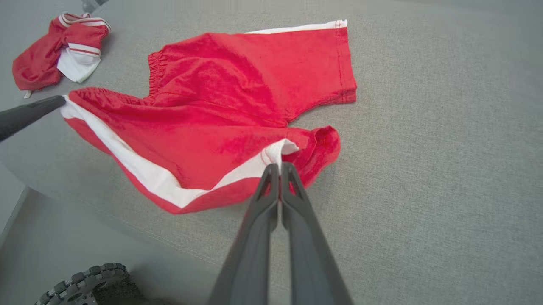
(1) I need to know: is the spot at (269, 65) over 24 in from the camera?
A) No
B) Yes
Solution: A) No
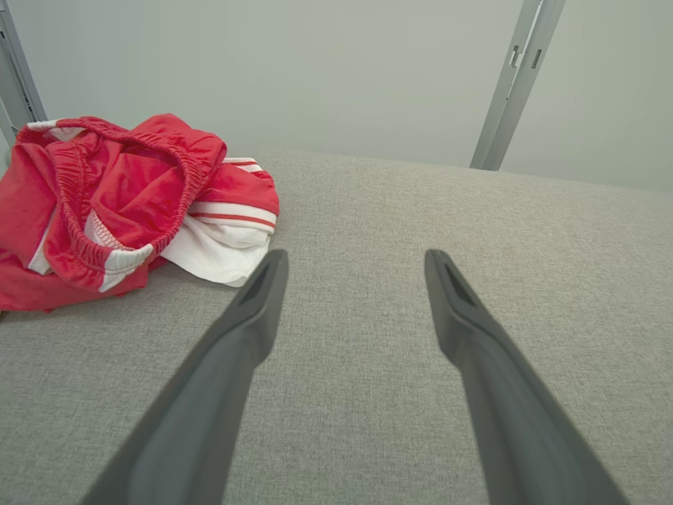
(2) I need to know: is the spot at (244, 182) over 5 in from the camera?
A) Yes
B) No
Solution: A) Yes
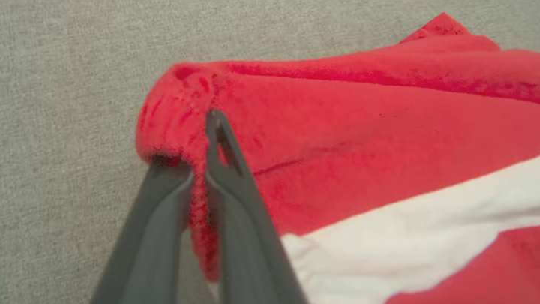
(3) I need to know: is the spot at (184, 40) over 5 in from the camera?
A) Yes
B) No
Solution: A) Yes
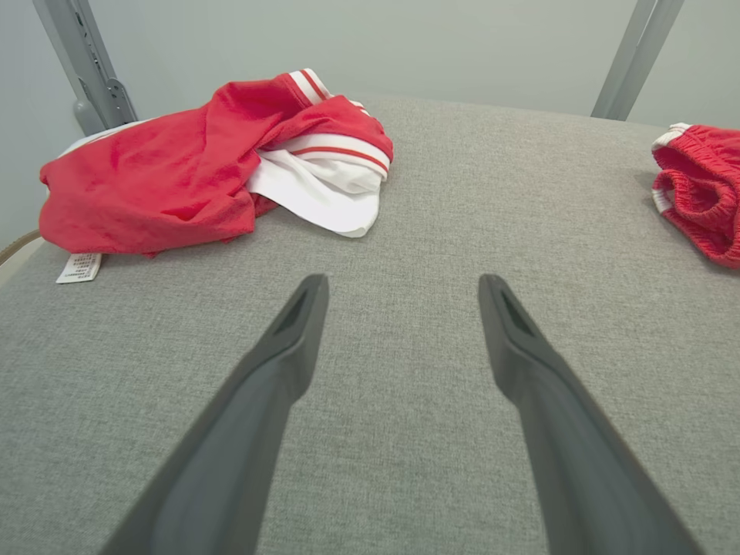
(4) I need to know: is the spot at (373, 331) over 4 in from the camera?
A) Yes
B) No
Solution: A) Yes
